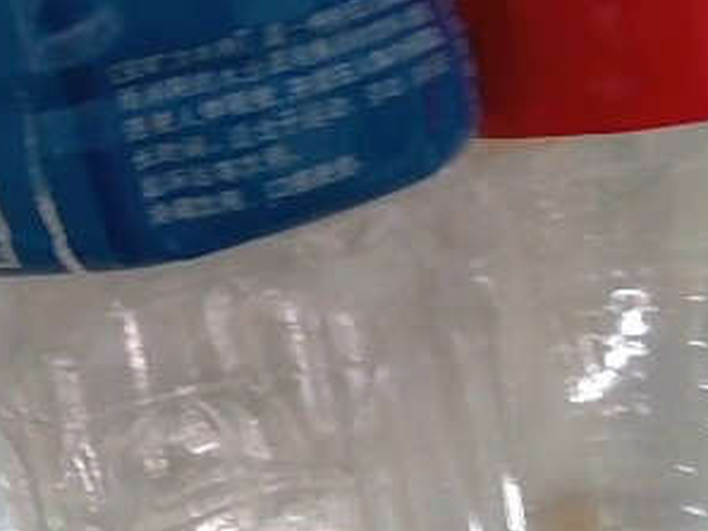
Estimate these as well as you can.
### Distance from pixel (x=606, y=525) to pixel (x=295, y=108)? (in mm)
142 millimetres

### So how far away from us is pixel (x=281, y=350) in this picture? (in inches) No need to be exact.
6 inches

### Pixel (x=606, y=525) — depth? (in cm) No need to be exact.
20 centimetres

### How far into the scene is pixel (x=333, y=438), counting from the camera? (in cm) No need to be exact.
16 centimetres

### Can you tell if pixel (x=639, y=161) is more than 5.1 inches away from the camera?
Yes

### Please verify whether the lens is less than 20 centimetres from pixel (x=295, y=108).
Yes

